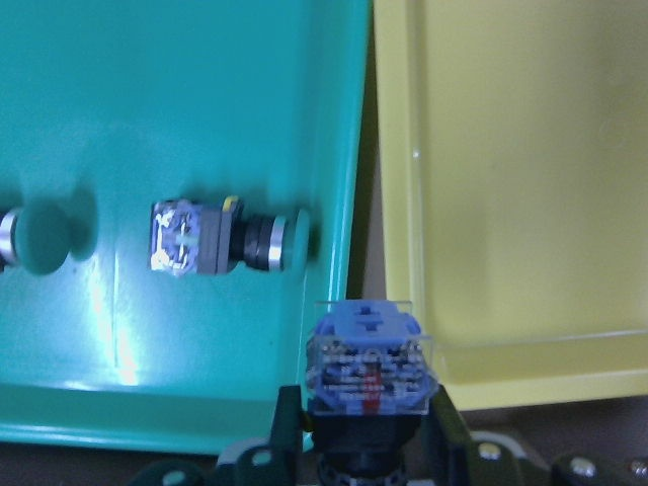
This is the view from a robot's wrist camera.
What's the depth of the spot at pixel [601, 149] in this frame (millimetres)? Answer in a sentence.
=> It's 255 millimeters away.
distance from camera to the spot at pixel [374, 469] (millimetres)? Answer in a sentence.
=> The camera is 124 millimeters from the spot at pixel [374, 469].
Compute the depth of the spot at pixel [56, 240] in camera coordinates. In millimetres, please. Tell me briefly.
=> 246 millimeters.
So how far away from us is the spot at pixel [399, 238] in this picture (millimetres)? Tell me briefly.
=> Approximately 235 millimeters.
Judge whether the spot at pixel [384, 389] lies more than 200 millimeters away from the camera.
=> no
